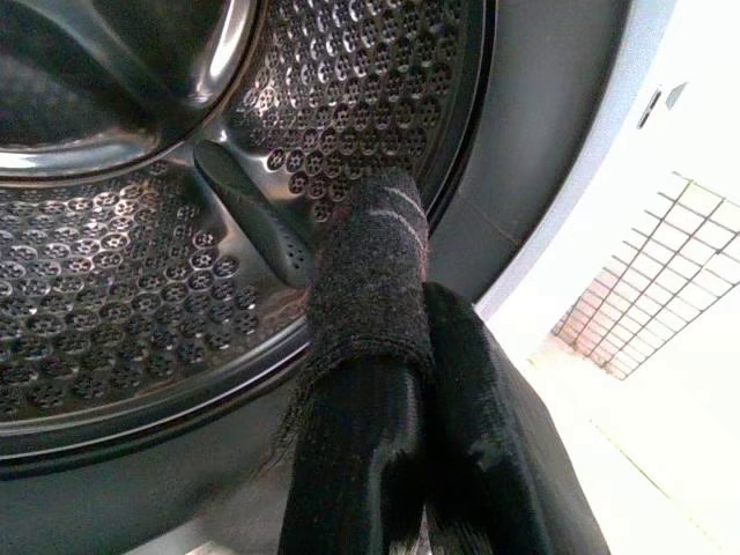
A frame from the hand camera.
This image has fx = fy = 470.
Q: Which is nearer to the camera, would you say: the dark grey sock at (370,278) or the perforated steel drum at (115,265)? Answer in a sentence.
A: The dark grey sock is closer.
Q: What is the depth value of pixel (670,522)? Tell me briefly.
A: Roughly 57.2 cm.
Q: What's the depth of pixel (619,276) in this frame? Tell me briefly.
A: 57.2 cm.
